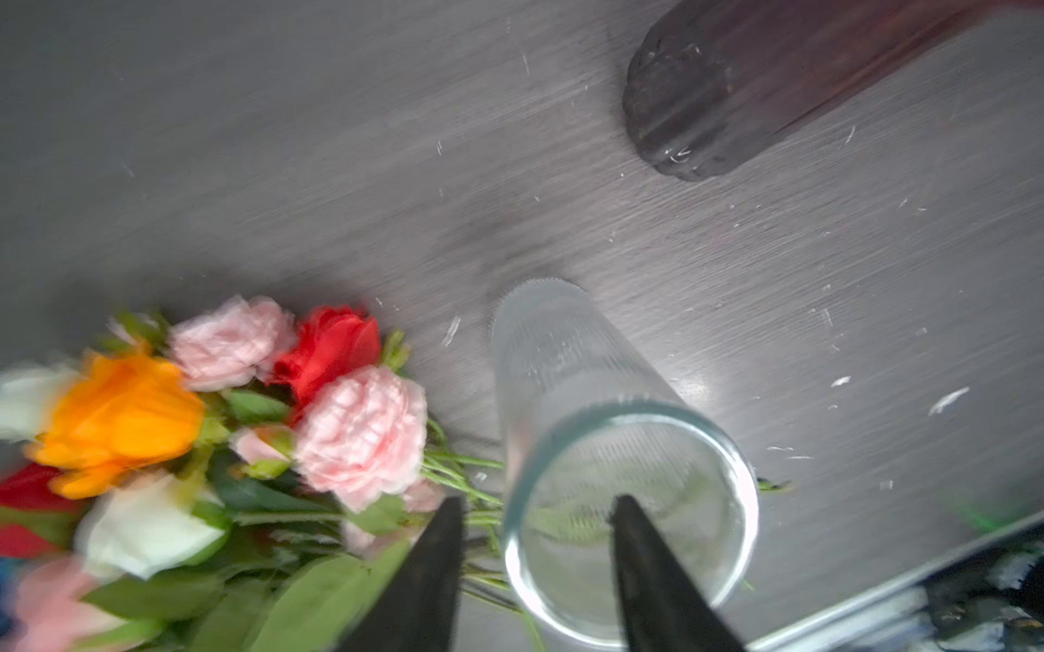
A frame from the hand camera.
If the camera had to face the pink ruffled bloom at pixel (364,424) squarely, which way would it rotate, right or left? Left
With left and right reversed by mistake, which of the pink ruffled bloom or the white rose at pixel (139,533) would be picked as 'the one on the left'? The pink ruffled bloom
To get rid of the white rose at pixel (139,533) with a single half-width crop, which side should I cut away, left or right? Left
